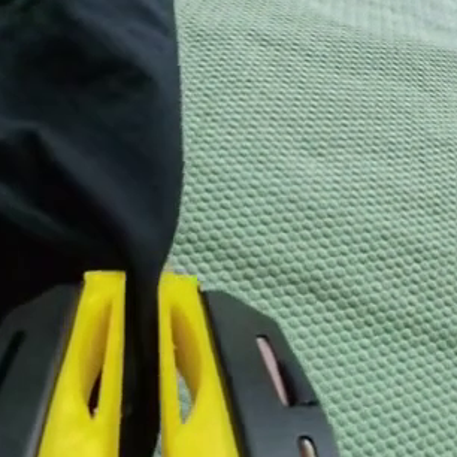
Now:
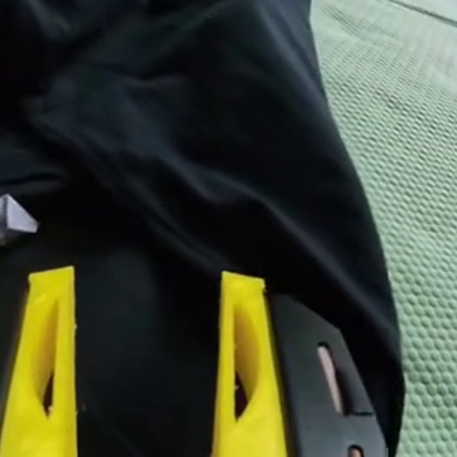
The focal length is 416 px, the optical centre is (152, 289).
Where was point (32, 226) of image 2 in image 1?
out of view
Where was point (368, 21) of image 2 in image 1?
out of view
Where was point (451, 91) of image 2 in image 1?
[325, 16]
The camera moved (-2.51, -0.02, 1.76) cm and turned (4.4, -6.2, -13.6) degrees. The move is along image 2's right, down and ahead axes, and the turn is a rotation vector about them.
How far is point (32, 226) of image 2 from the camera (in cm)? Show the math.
Same point in image 1: out of view, so can't triangulate
Depth ≈ 21.4 cm
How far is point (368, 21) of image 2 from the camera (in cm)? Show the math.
Same point in image 1: out of view, so can't triangulate
Depth ≈ 34.7 cm
